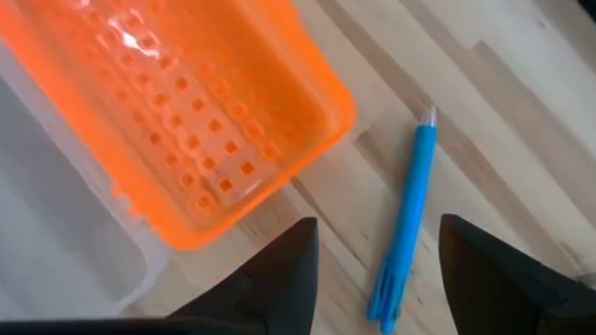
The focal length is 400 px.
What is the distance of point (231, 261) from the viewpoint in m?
0.26

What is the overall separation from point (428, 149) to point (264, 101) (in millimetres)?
108

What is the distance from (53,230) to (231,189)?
112mm

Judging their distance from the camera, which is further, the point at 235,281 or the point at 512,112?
the point at 512,112

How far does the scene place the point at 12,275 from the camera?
0.856 feet

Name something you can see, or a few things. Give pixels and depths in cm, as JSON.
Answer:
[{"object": "blue pen", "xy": [406, 237], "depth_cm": 24.0}]

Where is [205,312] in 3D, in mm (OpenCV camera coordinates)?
(-13, 21, 60)

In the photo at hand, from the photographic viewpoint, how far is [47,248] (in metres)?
0.26

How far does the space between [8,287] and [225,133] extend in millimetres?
161

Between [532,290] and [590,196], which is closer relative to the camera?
[532,290]

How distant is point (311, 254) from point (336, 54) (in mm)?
197

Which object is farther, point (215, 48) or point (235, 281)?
point (215, 48)

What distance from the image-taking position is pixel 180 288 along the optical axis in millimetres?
256

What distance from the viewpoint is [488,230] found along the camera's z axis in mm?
250

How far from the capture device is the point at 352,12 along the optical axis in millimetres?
261

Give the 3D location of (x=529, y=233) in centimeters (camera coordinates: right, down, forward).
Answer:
(15.3, 4.4, 24.8)

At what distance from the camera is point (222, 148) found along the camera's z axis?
256mm

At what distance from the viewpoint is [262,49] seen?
25.7cm
